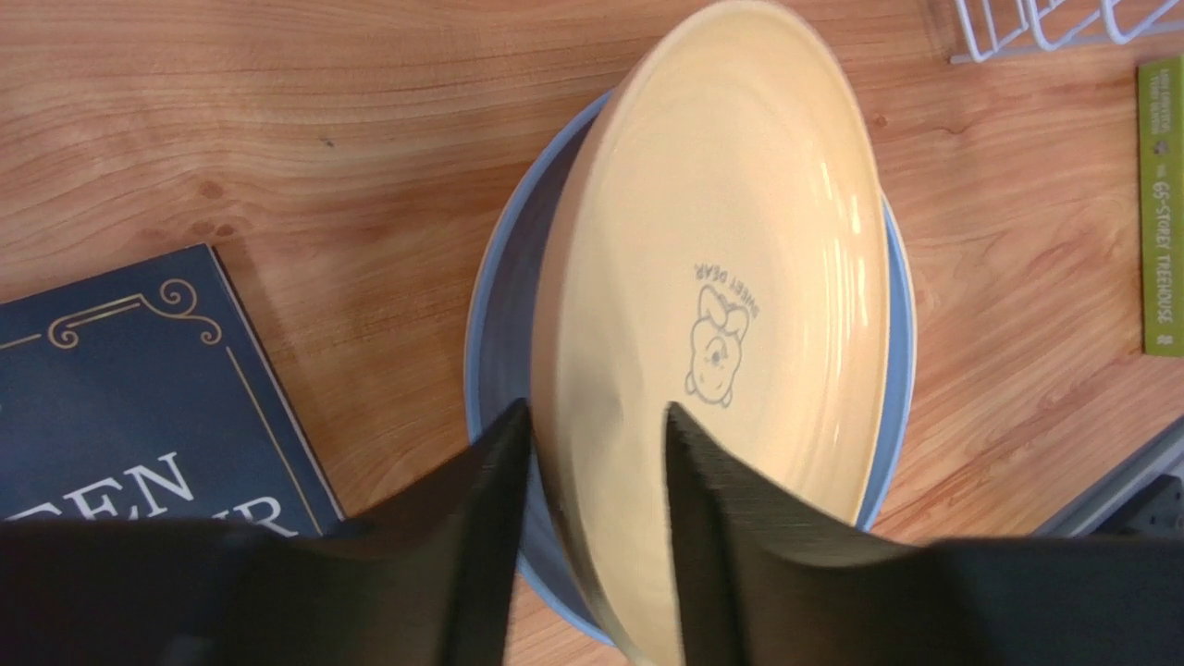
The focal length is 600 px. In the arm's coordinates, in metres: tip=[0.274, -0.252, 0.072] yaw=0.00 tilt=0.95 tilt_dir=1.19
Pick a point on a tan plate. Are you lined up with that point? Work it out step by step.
Tan plate: pixel (713, 303)
Spot straight below the gripper: (597, 415)
Gap right in the image: about 0.046 m
Gap up in the image: about 0.029 m
Image right, in the arm's axes = (cos(yaw), sin(yaw)) = (cos(0.00), sin(0.00)) = (1.000, 0.000)
Image up, in the arm's axes = (-sin(yaw), cos(yaw)) = (0.000, 1.000)
Move = gap right * image right + gap up * image up = 0.046 * (1.000, 0.000) + 0.029 * (0.000, 1.000) = (0.046, 0.029) m
New position = tip + move = (0.274, -0.252) + (0.046, 0.029) = (0.320, -0.223) m
Length of the move = sqrt(0.046^2 + 0.029^2) = 0.054 m
Lined up (within 0.02 m)? 0.054 >= 0.02, so no
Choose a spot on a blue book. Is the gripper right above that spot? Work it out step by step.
Blue book: pixel (150, 428)
Spot straight below the gripper: (597, 415)
Gap right in the image: about -0.098 m
Gap up in the image: about -0.004 m
Image right, in the arm's axes = (cos(yaw), sin(yaw)) = (cos(0.00), sin(0.00)) = (1.000, 0.000)
Image up, in the arm's axes = (-sin(yaw), cos(yaw)) = (0.000, 1.000)
Move = gap right * image right + gap up * image up = -0.098 * (1.000, 0.000) + (-0.004) * (0.000, 1.000) = (-0.098, -0.004) m
New position = tip + move = (0.274, -0.252) + (-0.098, -0.004) = (0.176, -0.256) m
Length of the move = sqrt((-0.098)^2 + (-0.004)^2) = 0.098 m
Lined up (within 0.02 m)? 0.098 >= 0.02, so no
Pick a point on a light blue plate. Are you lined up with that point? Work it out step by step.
Light blue plate: pixel (499, 311)
Spot straight below the gripper: (597, 415)
Gap right in the image: about -0.015 m
Gap up in the image: about 0.026 m
Image right, in the arm's axes = (cos(yaw), sin(yaw)) = (cos(0.00), sin(0.00)) = (1.000, 0.000)
Image up, in the arm's axes = (-sin(yaw), cos(yaw)) = (0.000, 1.000)
Move = gap right * image right + gap up * image up = -0.015 * (1.000, 0.000) + 0.026 * (0.000, 1.000) = (-0.015, 0.026) m
New position = tip + move = (0.274, -0.252) + (-0.015, 0.026) = (0.259, -0.226) m
Length of the move = sqrt((-0.015)^2 + 0.026^2) = 0.030 m
Lined up (within 0.02 m)? 0.030 >= 0.02, so no
